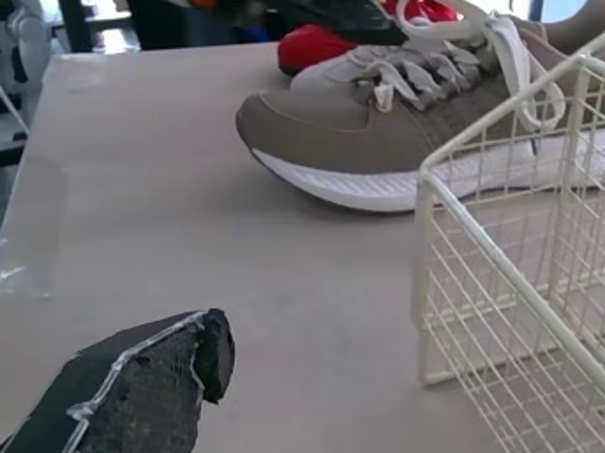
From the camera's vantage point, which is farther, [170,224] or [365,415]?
[170,224]

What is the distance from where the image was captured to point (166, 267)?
0.389 metres

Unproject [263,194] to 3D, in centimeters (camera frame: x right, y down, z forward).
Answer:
(-2.4, -1.9, 44.8)

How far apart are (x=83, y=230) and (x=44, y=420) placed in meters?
0.370

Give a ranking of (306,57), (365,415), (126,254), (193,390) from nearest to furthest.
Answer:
(193,390), (365,415), (126,254), (306,57)

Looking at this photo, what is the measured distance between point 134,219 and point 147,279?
0.062 metres

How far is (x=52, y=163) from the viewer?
0.498 meters

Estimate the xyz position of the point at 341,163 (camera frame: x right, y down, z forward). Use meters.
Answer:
(0.023, -0.037, 0.414)

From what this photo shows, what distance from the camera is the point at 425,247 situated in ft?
0.903

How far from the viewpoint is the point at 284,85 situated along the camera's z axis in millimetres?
605

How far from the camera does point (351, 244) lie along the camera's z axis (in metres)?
0.399

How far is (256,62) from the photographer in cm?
65.2

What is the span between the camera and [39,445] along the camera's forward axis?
0.221 feet

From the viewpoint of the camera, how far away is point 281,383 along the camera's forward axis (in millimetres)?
311

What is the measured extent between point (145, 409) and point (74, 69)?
616 mm

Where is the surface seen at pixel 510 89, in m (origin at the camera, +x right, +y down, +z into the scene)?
(0.118, -0.079, 0.389)

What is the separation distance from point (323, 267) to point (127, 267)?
106 mm

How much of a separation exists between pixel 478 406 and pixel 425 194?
100 mm

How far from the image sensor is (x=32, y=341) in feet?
1.134

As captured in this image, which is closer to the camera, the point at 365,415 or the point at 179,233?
the point at 365,415

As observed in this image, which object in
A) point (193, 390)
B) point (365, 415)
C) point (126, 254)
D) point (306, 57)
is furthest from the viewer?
point (306, 57)

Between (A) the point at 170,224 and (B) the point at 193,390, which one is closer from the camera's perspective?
(B) the point at 193,390

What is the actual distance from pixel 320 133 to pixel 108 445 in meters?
0.351
